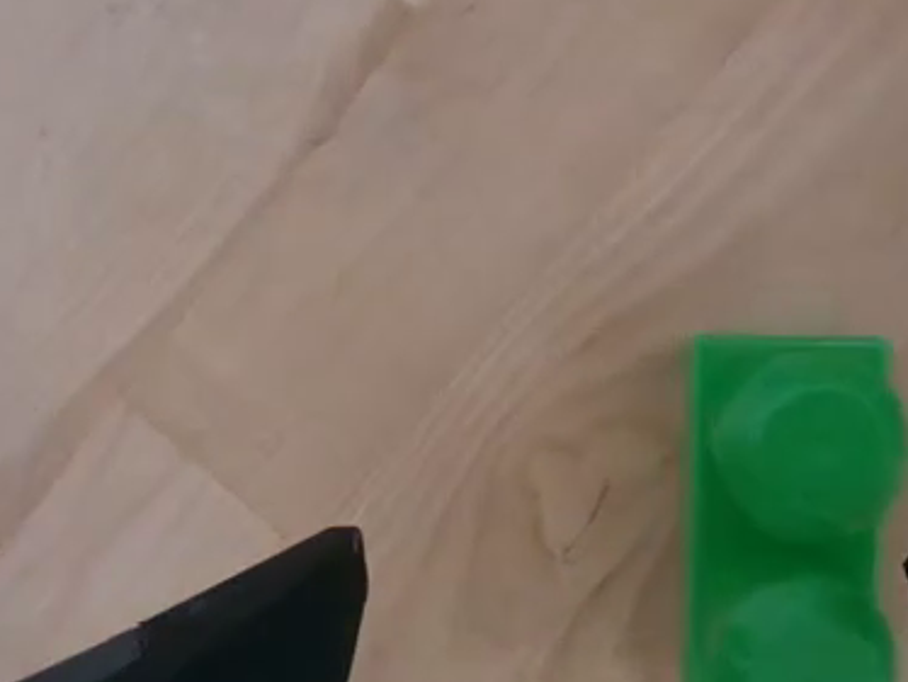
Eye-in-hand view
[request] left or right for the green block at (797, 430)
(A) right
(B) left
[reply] A
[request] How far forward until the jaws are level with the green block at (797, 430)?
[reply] 0.010 m
